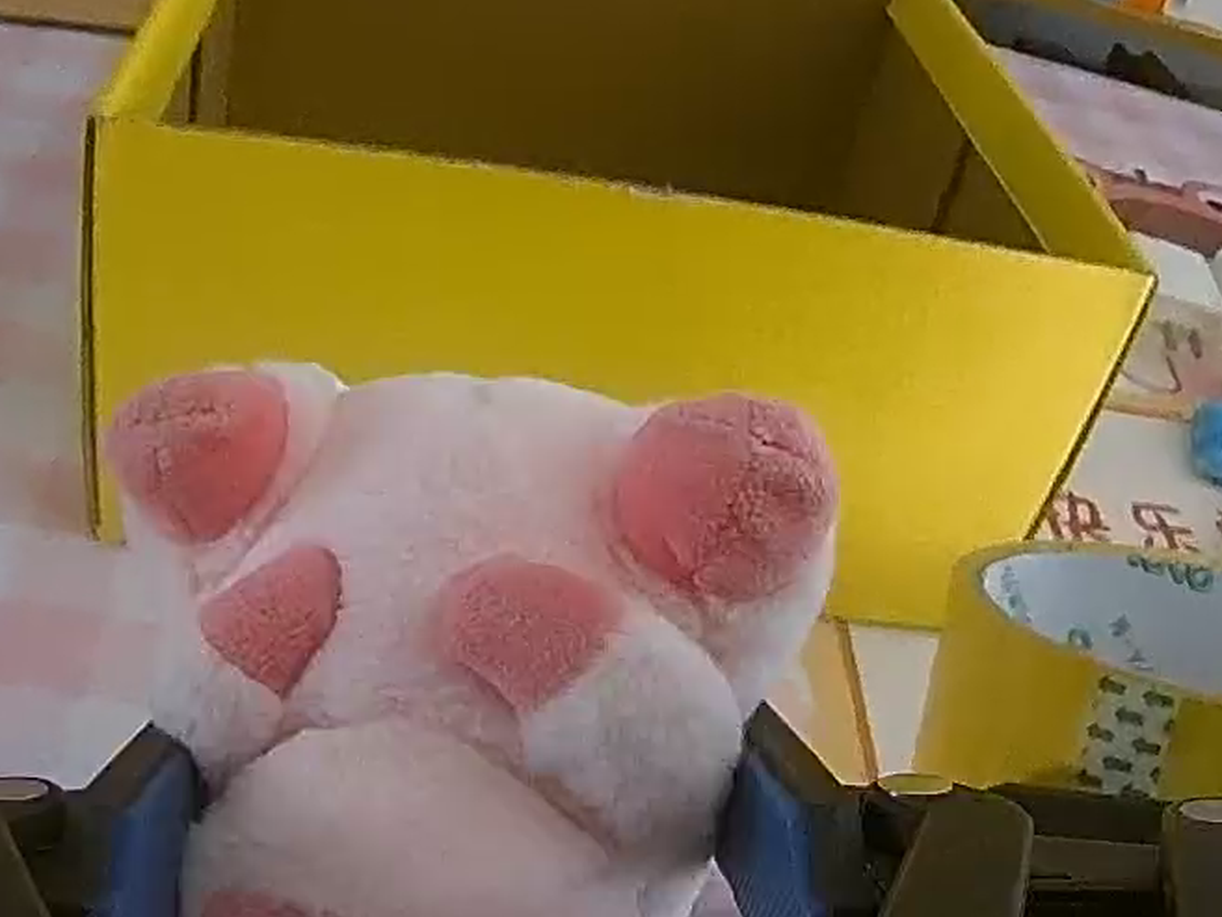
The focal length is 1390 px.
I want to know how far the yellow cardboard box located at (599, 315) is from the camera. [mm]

298 millimeters

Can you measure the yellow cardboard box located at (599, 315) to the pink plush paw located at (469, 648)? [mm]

182 millimeters

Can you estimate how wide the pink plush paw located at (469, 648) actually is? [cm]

1.5 centimeters

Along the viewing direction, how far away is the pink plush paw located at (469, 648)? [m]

0.123 meters

